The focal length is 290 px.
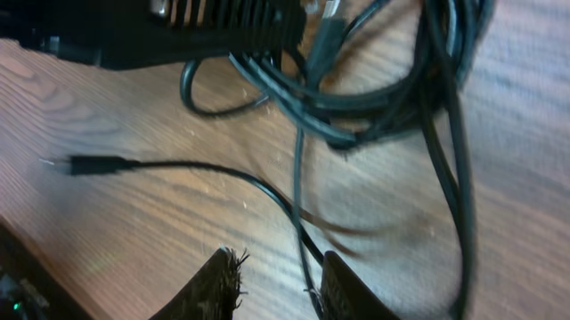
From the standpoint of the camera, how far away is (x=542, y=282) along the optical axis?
5.03 inches

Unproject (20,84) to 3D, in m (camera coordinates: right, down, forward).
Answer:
(-0.275, -0.078, 0.301)

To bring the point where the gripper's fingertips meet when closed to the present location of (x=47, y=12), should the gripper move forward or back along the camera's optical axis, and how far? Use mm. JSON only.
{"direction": "back", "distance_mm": 27}

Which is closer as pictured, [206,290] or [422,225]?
[206,290]

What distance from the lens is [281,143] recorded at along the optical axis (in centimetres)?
17.5

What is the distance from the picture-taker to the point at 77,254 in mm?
292

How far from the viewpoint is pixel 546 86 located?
0.391ft

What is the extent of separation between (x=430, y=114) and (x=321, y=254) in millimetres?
99

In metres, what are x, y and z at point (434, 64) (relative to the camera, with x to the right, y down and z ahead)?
(0.069, -0.043, 0.130)

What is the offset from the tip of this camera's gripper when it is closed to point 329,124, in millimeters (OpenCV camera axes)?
(25, -53, 56)

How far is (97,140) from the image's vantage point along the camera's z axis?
255mm

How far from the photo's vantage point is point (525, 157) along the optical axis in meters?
0.125

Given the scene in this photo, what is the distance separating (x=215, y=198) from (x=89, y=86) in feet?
0.522

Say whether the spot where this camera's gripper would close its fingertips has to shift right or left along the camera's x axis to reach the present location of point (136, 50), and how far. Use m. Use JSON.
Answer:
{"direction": "left", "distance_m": 0.040}

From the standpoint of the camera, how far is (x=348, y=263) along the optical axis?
0.166m

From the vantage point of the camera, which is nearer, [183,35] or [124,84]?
[183,35]

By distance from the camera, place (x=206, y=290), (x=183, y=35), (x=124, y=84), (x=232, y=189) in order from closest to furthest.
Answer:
1. (x=206, y=290)
2. (x=183, y=35)
3. (x=232, y=189)
4. (x=124, y=84)

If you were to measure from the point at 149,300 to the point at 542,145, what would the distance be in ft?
0.956

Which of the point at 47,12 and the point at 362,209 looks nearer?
the point at 47,12

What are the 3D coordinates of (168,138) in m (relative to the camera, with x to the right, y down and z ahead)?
(-0.085, -0.015, 0.216)

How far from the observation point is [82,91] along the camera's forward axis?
25.6 centimetres

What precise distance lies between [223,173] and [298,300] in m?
0.096

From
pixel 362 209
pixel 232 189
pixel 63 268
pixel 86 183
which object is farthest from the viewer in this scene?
pixel 63 268

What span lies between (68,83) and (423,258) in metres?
0.318

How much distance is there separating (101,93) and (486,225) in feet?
0.940

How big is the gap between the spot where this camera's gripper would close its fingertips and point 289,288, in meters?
0.103

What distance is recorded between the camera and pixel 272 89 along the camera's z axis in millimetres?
144
